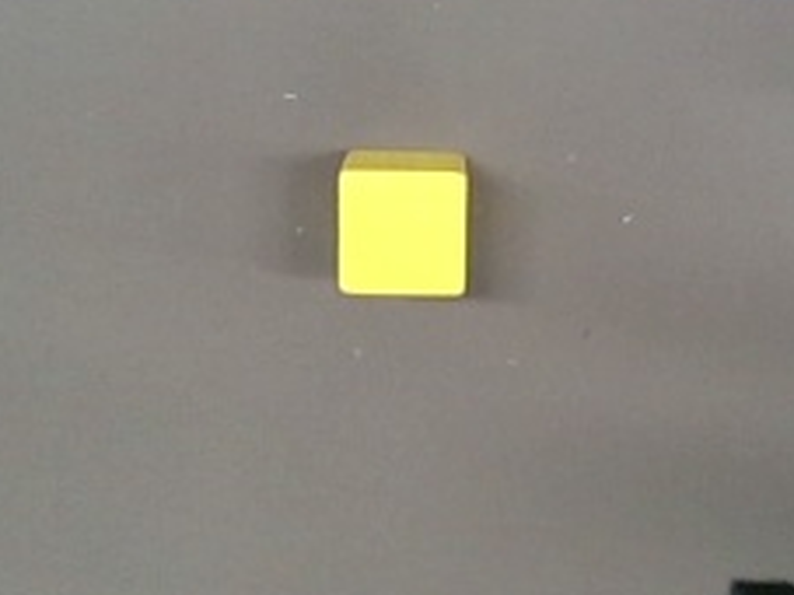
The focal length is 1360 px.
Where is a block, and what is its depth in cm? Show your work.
Position in the image: (403, 201)
Endpoints: (403, 152), (403, 295)
Apparent size = 295 - 152 = 143 px
Actual size: about 5.6 cm
Distance from the camera = focal length * actual size / apparent size = 1360 * 5.6 / 143 = 53.3 cm
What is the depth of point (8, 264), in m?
0.582
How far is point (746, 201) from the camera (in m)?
0.575
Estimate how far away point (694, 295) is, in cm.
58.1
